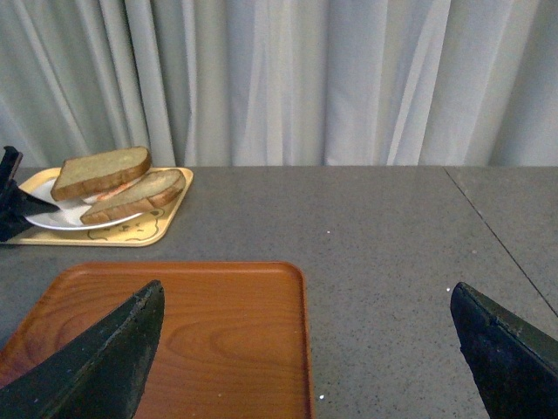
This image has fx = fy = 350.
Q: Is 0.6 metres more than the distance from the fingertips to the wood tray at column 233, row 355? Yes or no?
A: yes
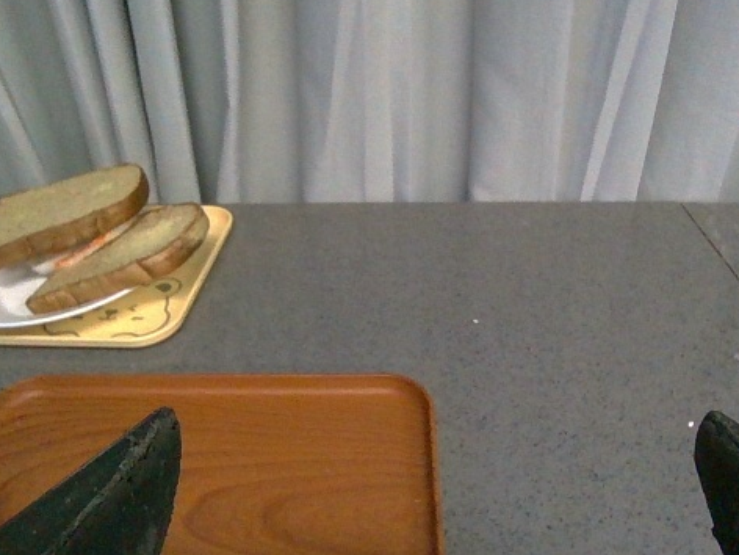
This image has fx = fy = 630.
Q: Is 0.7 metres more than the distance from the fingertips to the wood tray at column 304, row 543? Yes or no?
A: yes
